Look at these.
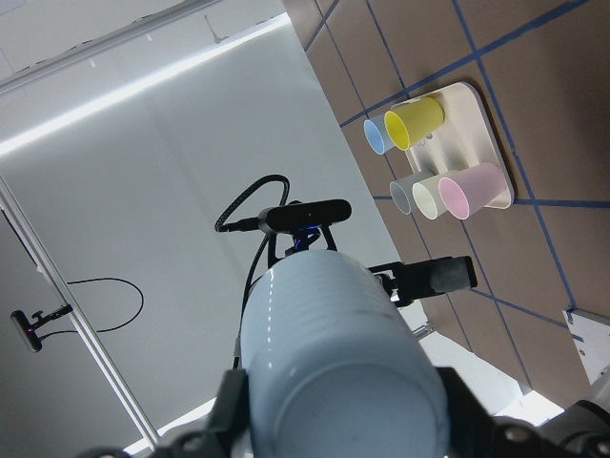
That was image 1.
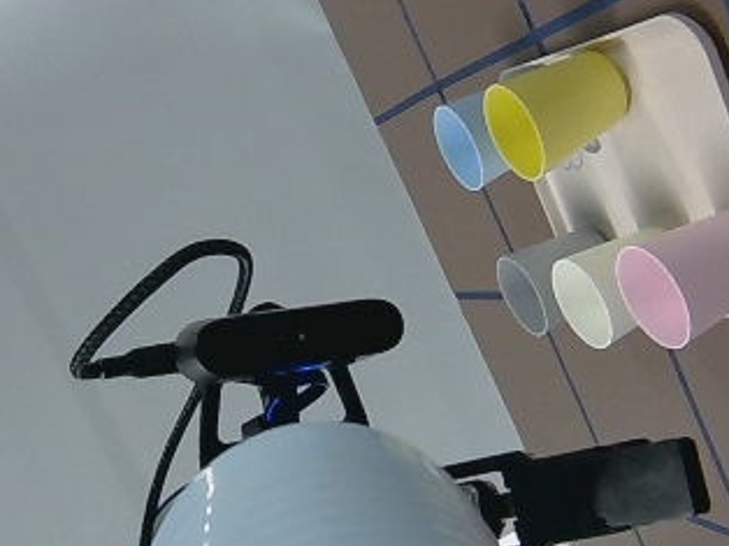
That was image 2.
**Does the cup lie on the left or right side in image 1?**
Right

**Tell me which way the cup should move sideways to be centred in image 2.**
Left

